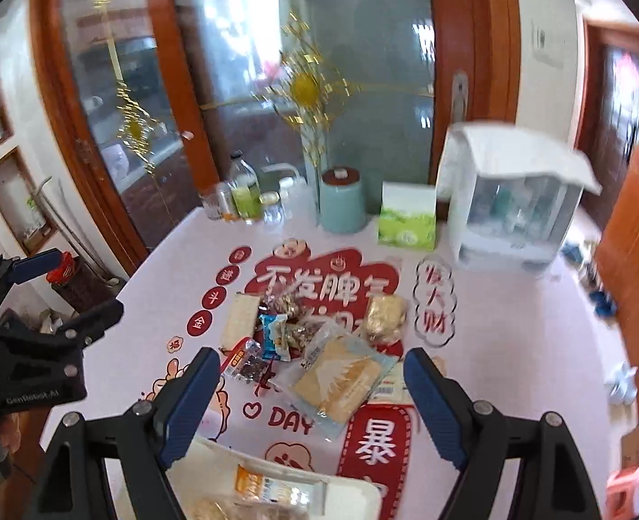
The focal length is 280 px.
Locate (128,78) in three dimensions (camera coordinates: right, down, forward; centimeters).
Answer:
(-62.3, -62.0, 60.1)

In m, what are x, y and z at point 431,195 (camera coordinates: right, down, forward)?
(0.247, -0.144, 0.565)

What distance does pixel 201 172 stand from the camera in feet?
2.44

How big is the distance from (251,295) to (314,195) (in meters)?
0.29

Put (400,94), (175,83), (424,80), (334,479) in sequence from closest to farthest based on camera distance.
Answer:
(334,479) < (424,80) < (400,94) < (175,83)

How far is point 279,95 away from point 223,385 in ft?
2.04

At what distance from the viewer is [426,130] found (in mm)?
549

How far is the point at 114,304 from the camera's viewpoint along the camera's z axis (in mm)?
140

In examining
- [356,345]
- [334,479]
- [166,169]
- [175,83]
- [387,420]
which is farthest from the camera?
[166,169]

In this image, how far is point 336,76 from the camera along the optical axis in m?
0.51

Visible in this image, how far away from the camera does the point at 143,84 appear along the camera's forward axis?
618 mm

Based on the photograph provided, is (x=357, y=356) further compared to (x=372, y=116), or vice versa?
(x=372, y=116)

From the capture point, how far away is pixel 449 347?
0.41 metres

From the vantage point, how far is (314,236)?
0.66 metres

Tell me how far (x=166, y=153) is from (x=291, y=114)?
49.3 centimetres

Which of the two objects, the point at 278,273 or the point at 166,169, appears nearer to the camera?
the point at 278,273

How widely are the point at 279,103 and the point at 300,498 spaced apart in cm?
75.5

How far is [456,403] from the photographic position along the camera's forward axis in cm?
7.5

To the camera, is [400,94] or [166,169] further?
[166,169]

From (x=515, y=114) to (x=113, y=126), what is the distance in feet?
4.10

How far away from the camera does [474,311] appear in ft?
1.49

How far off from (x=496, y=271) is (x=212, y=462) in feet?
2.10

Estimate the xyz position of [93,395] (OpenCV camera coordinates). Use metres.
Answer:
(-0.466, 0.272, 0.371)
